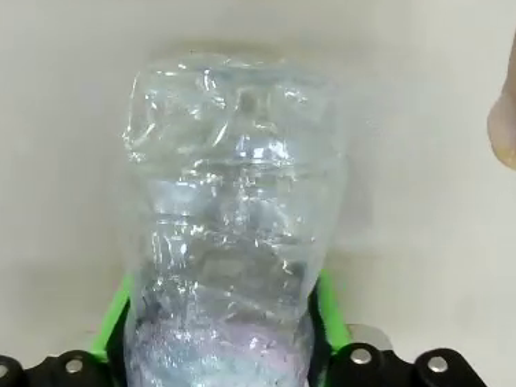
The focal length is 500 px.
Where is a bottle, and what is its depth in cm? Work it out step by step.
Position in the image: (233, 142)
Endpoints: (126, 258), (323, 261)
Apparent size = √((323 - 126)² + (261 - 258)²) = 197 px
True size ≈ 5.1 cm
Distance from the camera = focal length · true size / apparent size = 500 · 5.1 / 197 = 12.9 cm
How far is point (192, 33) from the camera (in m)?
0.134
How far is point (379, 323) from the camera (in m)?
0.154
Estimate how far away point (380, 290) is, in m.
0.151
